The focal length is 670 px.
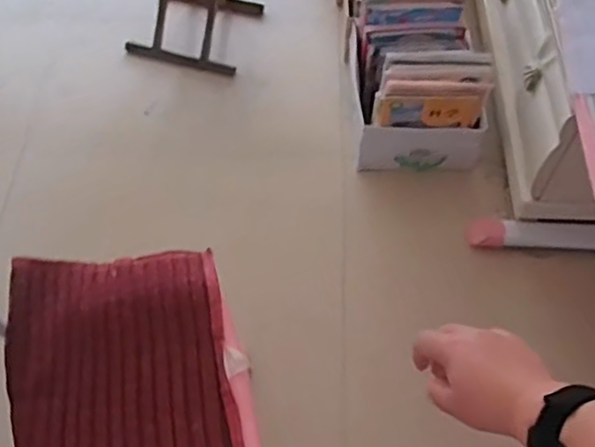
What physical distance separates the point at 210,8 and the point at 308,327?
0.857 m

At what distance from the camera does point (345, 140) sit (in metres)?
1.685

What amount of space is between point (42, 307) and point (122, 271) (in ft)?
0.464

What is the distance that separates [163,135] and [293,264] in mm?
515

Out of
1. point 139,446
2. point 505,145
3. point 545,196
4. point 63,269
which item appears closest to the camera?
point 139,446

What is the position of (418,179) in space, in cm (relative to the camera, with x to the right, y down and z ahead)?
(28.7, -10.7, 163.8)

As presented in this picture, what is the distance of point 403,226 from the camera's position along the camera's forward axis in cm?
161.3

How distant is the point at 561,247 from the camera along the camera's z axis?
1506 mm

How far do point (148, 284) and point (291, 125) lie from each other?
77.0 centimetres

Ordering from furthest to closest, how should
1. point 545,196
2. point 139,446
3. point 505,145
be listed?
point 505,145 > point 545,196 > point 139,446

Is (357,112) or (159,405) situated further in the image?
(357,112)

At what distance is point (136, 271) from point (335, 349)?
1.664ft

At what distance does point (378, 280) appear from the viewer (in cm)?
156.3

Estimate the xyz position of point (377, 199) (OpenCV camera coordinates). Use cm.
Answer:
(18.9, -5.8, 162.1)

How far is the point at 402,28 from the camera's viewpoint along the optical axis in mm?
1562

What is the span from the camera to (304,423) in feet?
4.483

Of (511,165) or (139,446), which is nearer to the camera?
(139,446)

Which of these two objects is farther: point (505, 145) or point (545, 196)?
point (505, 145)

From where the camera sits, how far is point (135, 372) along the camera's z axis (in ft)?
3.395

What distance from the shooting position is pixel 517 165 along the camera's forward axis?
5.113ft

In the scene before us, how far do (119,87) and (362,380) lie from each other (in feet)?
3.236

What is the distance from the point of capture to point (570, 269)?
4.974 feet

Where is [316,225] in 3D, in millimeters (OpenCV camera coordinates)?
(42, 3, 1617)
